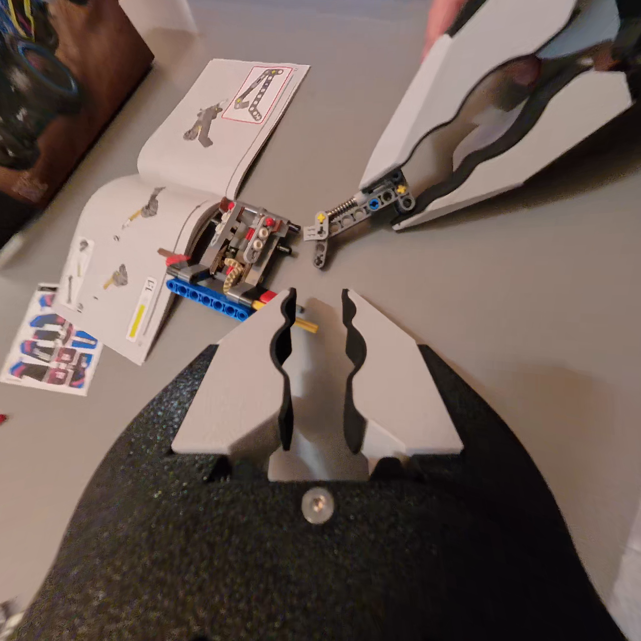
### Could you estimate how far pixel x=443, y=235 is from the camera in inches?
6.3 inches

### What is the range offset of pixel x=14, y=509 behind pixel x=468, y=391 in inches?
3.6 inches

### how about pixel x=282, y=29, is it farther than 23 inches from the camera
Return a boolean.
false

### What depth would a depth sensor at the camera report for pixel x=390, y=363 in inches?
3.5 inches

### Estimate the distance that separates pixel x=390, y=363 and pixel x=282, y=29. [inches]
12.7 inches

